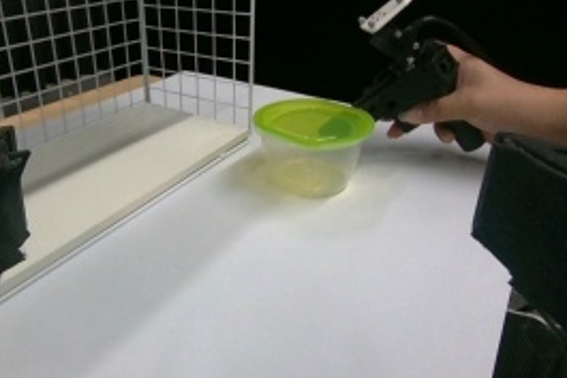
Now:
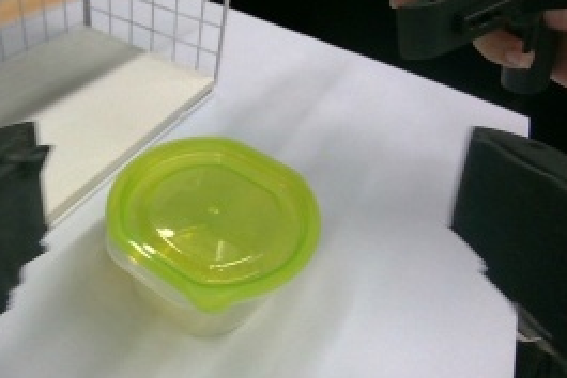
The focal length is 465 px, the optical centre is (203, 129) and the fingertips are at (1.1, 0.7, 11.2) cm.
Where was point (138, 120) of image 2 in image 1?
[185, 156]
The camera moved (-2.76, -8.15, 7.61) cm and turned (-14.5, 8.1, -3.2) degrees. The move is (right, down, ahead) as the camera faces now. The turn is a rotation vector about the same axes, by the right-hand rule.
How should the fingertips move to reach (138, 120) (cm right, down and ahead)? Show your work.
Match in image 1: (185, 156)
Lens distortion: small
Corrected for the turn = (185, 156) rotated by (14.5, -8.1, 3.2) degrees = (119, 33)
Disparity in y = 33 - 120 = -87 px
Pixels from centre = 33 - 129 = -96 px
Depth = (focal length * move down - pixels from centre * move ahead) / disparity = (465 * (-8.15) - (-96) * 7.61) / (-87) = (-3789.75 - (-730.56)) / (-87) = -3059.19 / (-87) = 35.2 cm
Right of the camera = (x - centre x) * depth / focal length = (138 - 203) * 35.2 / 465 = -4.9 cm
Down from the camera = (y - centre y) * depth / focal length = (120 - 129) * 35.2 / 465 = -0.7 cm
Offset = (right, down, depth) - fingertips = (-4.9, -0.7, 35.2) - (1.1, 0.7, 11.2) = (-6.0, -1.4, 24.0) cm
Would closing now pinch that exact spot? no
